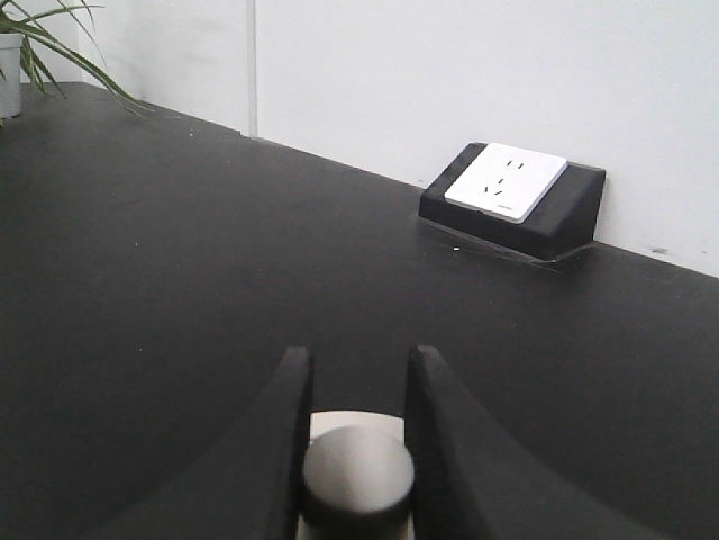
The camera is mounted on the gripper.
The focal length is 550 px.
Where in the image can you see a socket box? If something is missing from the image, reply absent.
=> column 512, row 197
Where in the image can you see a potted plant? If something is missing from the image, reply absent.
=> column 9, row 74
